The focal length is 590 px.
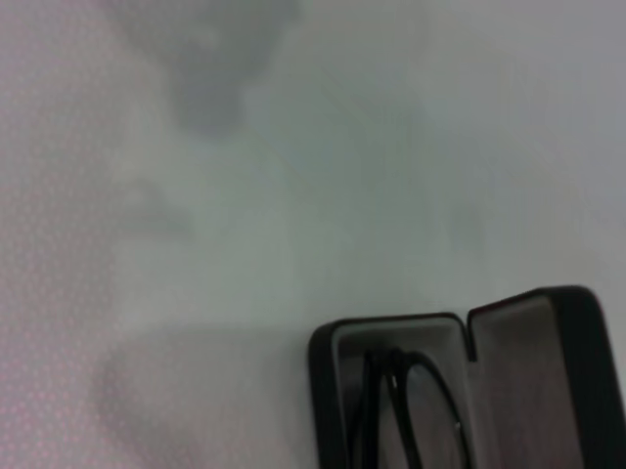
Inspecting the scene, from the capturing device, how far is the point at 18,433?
0.485 feet

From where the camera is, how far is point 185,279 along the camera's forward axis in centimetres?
18.2

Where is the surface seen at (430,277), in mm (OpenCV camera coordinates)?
(46, 17, 243)

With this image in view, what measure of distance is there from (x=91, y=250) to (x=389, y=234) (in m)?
0.114

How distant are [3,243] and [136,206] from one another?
37 millimetres

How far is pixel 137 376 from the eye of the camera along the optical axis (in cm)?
16.7

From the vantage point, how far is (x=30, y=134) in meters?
0.166

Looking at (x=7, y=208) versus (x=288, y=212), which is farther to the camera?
(x=288, y=212)

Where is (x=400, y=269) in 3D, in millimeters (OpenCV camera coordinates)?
(32, 13, 234)

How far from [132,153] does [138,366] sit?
6.4cm

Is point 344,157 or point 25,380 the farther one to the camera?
point 344,157

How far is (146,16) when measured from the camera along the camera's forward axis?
19.5cm

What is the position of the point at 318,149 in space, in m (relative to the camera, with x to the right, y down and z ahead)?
(0.000, -0.033, 0.224)

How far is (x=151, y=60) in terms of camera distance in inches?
7.57

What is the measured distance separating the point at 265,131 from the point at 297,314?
6.6 cm

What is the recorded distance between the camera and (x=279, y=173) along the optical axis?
0.211 metres

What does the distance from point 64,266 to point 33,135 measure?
38 mm

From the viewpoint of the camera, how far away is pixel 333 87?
0.235 meters

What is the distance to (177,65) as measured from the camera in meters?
0.197

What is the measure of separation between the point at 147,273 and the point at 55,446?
0.168ft
